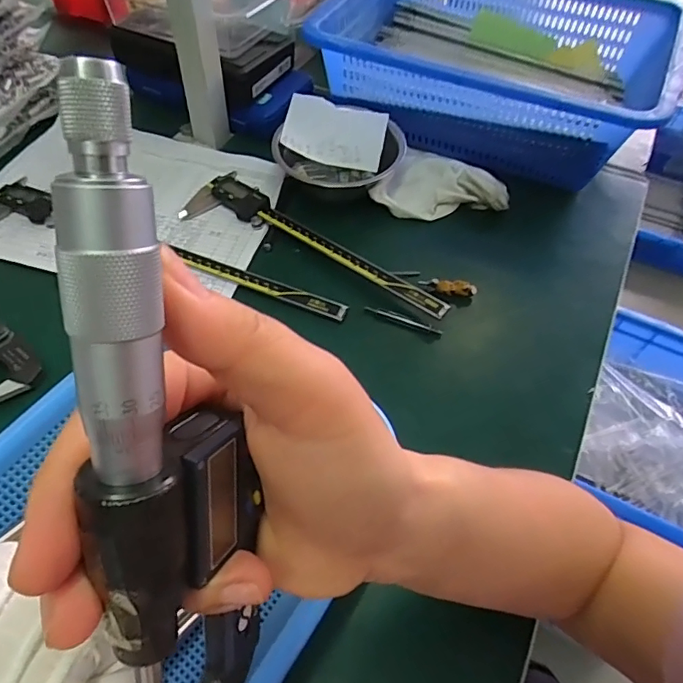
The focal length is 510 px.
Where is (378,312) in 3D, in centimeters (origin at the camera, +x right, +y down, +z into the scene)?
(3.0, -2.5, 44.4)

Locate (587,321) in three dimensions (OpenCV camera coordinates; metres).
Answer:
(0.203, -0.016, 0.444)

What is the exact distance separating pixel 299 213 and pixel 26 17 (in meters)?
0.341

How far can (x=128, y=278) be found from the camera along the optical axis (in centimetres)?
9.3

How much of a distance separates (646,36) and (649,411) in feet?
1.401

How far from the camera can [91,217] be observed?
8.6 cm

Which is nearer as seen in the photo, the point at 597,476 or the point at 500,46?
the point at 500,46

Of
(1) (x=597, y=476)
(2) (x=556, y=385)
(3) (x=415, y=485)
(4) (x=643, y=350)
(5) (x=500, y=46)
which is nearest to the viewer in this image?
(3) (x=415, y=485)

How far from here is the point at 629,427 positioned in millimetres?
673

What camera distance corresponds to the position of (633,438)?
0.673 m

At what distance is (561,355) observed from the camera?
16.84 inches

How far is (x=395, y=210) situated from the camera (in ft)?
1.675

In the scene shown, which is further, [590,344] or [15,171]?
[15,171]

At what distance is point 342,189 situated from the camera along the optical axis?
1.672 ft

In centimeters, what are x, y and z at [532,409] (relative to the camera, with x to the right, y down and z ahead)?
(14.8, 5.4, 41.3)

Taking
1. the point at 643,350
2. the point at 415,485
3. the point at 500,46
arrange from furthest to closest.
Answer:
the point at 643,350
the point at 500,46
the point at 415,485

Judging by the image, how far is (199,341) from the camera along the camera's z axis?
0.355 feet

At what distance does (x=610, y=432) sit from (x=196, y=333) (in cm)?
70.5

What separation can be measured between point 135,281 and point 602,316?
0.438 m

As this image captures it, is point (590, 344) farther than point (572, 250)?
No

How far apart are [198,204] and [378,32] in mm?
316

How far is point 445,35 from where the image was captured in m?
0.616

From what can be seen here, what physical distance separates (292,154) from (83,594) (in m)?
0.474
